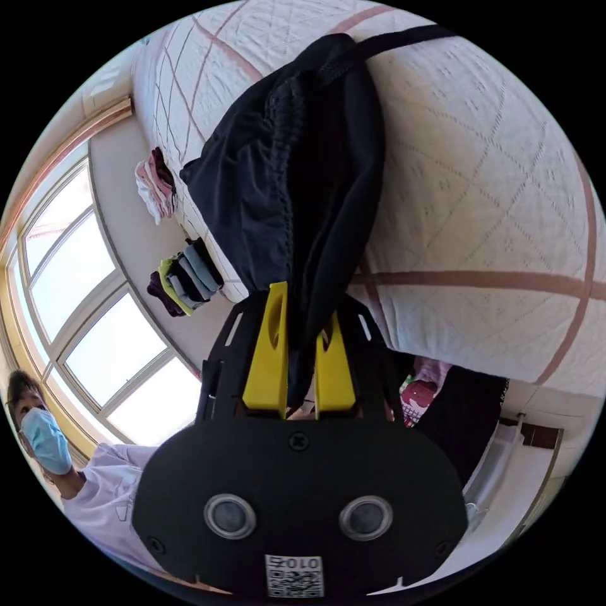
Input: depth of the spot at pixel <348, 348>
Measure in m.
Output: 0.079 meters
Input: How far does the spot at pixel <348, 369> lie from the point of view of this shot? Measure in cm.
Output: 7.0 centimeters
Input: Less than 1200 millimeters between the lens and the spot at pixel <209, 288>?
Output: yes
